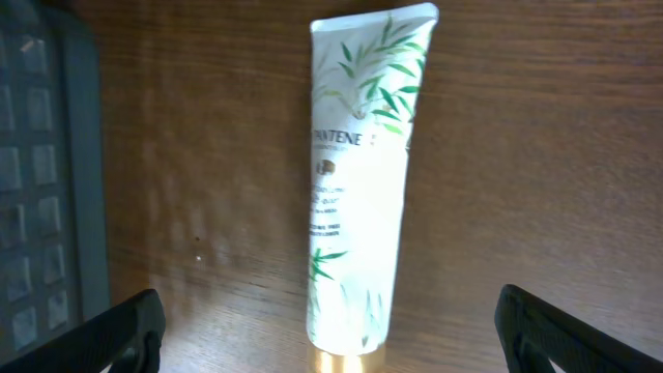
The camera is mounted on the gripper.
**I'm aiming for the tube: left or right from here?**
right

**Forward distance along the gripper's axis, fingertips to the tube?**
0.113 m

